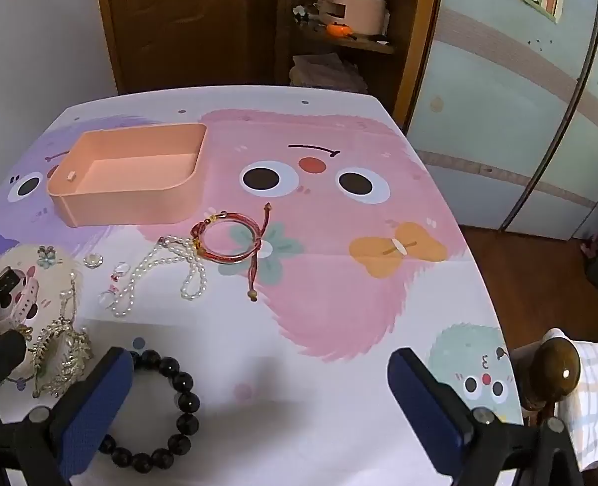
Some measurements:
Operator: How far is it from the spot at (x=304, y=284) over to the spot at (x=231, y=373), in mm?
Robot: 98mm.
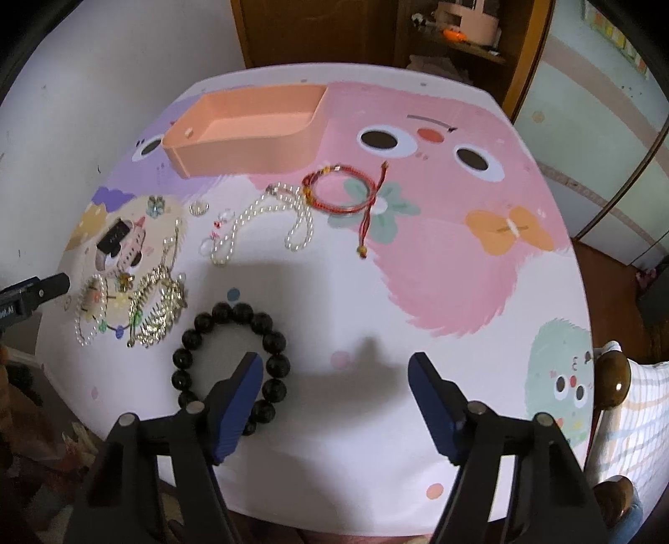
Operator: How far is it from the spot at (x=290, y=255) over to the spot at (x=171, y=365), in mm?
Robot: 127mm.
